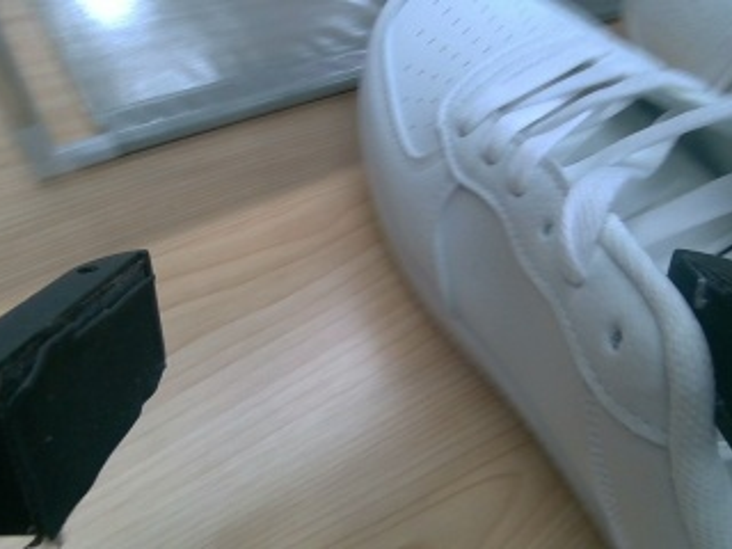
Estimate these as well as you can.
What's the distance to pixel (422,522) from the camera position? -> About 0.155 metres.
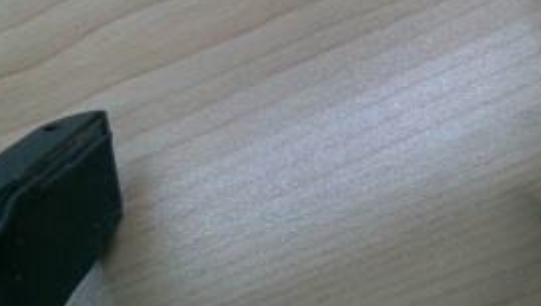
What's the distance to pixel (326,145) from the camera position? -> About 0.102 metres.
